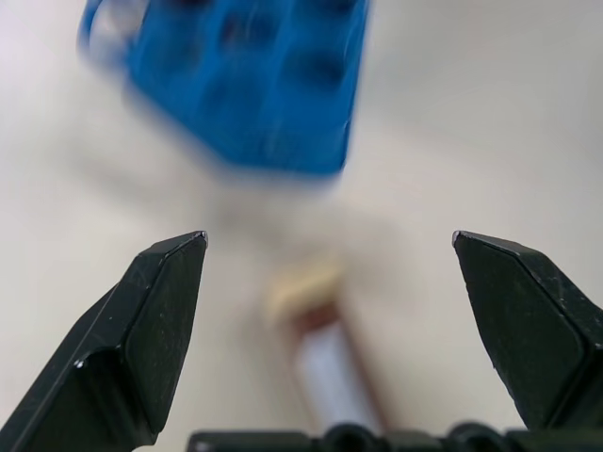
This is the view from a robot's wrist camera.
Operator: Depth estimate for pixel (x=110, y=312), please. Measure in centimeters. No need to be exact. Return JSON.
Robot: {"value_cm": 6}
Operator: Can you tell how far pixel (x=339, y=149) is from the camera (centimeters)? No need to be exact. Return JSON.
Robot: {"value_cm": 16}
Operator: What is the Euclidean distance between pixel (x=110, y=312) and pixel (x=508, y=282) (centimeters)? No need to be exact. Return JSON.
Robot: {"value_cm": 8}
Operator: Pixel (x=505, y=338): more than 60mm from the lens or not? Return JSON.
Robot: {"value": true}
